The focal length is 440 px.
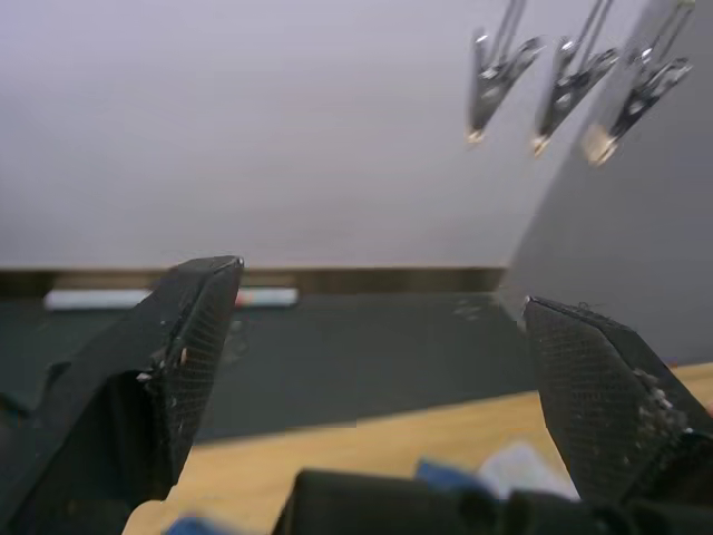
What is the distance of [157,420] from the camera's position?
0.07 m

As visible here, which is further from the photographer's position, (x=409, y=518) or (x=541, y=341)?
(x=541, y=341)

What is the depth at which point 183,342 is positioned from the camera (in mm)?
68

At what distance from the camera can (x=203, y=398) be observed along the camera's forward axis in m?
0.08

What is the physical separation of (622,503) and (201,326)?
74 millimetres

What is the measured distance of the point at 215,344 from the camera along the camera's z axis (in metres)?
0.09

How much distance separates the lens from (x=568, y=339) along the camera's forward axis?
8.9 centimetres

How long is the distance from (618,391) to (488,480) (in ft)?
0.80

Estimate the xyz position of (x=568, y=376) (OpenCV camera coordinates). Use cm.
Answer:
(4.3, 2.2, 8.8)

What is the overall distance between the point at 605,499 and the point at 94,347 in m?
0.09

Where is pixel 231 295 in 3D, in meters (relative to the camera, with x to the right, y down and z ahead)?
(-0.028, 0.006, 0.097)

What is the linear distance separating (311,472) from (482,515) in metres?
0.02

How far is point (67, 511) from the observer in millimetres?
60

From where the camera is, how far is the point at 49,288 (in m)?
0.97

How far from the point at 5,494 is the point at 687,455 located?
91mm

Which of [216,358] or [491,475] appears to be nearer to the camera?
[216,358]

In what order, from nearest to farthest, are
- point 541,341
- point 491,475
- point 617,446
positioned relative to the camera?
point 617,446, point 541,341, point 491,475

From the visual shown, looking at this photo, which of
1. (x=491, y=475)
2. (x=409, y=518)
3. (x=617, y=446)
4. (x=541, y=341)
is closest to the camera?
(x=409, y=518)

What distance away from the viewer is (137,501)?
6.9 cm

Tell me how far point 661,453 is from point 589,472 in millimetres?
16

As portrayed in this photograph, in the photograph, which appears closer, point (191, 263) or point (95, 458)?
point (95, 458)

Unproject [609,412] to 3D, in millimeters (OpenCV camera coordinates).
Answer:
(44, 25, 74)

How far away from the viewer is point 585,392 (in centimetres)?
8.1
